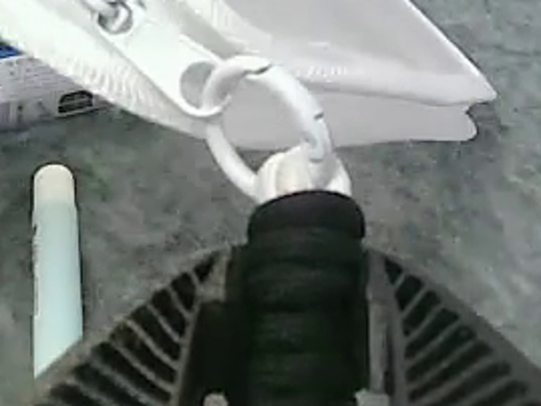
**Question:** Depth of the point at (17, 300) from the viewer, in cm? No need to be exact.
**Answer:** About 25 cm.

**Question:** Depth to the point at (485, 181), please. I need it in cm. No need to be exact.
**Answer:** About 32 cm.

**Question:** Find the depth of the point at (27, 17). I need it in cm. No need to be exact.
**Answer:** About 15 cm.

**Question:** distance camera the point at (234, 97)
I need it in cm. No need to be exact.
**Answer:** About 15 cm.

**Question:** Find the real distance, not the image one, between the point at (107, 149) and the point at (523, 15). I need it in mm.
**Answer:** About 188 mm.

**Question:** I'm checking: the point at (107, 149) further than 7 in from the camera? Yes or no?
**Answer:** Yes.

